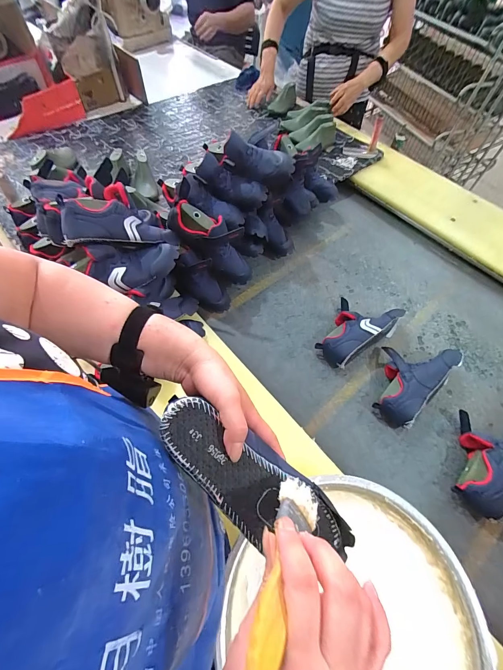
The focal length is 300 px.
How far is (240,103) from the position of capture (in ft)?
4.035

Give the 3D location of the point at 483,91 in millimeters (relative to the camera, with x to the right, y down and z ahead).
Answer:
(1087, -1146, 1428)

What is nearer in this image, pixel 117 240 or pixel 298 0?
pixel 117 240

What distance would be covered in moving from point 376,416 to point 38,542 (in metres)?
0.668

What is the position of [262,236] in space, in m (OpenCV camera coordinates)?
(0.028, -0.249, 0.769)

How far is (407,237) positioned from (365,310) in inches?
14.49

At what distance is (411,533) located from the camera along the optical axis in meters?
0.462

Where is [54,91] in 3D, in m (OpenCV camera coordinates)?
(-0.680, -0.840, 1.051)

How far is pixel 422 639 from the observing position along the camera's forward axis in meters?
0.413

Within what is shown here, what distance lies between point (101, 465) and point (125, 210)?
536 millimetres

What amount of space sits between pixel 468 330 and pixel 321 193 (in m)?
0.574

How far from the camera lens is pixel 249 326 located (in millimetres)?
773

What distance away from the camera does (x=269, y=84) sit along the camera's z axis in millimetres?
1198

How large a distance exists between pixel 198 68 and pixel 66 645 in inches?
77.20

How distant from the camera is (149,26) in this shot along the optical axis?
4.961ft

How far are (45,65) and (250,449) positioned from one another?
5.178 ft

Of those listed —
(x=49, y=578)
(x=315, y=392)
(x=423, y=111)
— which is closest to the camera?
(x=49, y=578)

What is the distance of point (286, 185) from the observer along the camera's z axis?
0.797 meters

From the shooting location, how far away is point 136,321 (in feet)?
1.131

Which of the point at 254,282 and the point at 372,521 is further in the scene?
the point at 254,282

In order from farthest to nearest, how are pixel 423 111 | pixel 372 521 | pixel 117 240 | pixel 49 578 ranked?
pixel 423 111 → pixel 117 240 → pixel 372 521 → pixel 49 578

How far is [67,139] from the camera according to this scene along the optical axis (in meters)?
1.049

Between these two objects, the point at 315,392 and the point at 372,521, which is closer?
the point at 372,521
